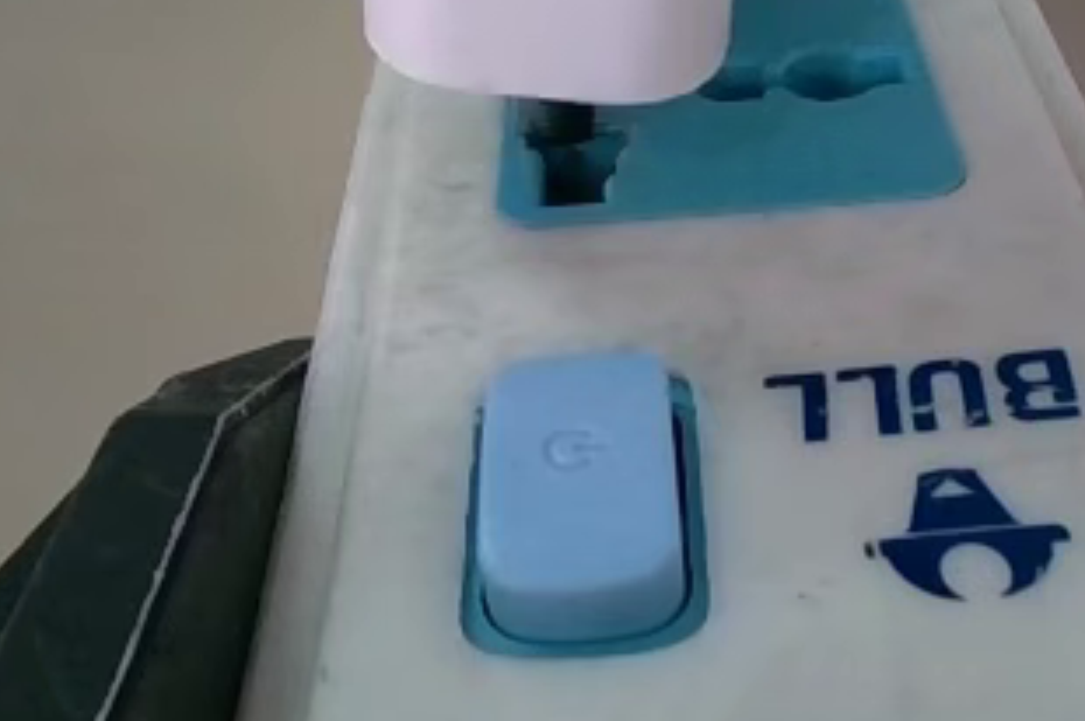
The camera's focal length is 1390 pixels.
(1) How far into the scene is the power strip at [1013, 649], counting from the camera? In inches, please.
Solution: Roughly 2.6 in.
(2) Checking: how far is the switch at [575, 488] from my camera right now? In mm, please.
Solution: Roughly 71 mm.
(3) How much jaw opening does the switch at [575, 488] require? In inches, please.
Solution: Roughly 0.4 in.
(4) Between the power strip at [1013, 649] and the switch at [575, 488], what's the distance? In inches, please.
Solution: Roughly 0.9 in.
